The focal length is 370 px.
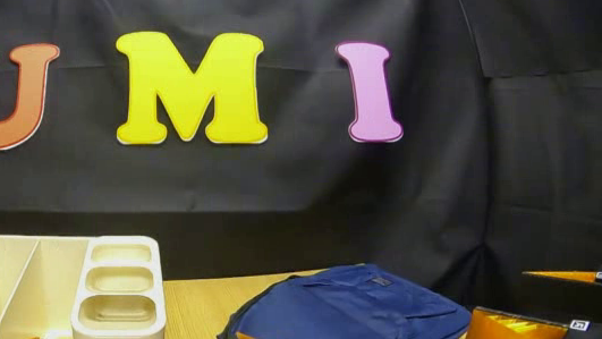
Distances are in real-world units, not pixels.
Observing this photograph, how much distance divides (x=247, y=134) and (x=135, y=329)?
597 millimetres

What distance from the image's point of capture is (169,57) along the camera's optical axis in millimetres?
768

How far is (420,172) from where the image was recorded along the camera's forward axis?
933mm

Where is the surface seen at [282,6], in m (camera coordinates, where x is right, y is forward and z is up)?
(-0.007, 0.900, 0.491)

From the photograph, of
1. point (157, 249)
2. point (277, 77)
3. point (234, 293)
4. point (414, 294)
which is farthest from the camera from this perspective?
point (277, 77)

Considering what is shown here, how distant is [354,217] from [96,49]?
76.8cm

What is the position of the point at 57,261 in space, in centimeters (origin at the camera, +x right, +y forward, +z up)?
(-34.3, 42.1, -15.4)

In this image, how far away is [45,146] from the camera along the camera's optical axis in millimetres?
633

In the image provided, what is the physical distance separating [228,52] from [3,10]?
0.578m

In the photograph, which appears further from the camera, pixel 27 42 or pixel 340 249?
pixel 340 249

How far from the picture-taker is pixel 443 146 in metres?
0.938

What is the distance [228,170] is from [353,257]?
40.6 cm

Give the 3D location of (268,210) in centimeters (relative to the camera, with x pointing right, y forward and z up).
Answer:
(-7.6, 84.9, -10.8)

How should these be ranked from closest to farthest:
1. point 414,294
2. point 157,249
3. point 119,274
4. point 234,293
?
point 119,274, point 157,249, point 414,294, point 234,293

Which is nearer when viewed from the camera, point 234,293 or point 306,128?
point 234,293

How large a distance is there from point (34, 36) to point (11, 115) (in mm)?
230

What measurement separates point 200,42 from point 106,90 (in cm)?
26.0

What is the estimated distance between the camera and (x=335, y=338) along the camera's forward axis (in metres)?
0.438

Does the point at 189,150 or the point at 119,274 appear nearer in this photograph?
the point at 119,274

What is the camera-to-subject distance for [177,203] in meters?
0.764

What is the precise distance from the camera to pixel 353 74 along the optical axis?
3.006ft

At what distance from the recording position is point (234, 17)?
2.779 feet

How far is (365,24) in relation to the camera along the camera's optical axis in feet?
3.068
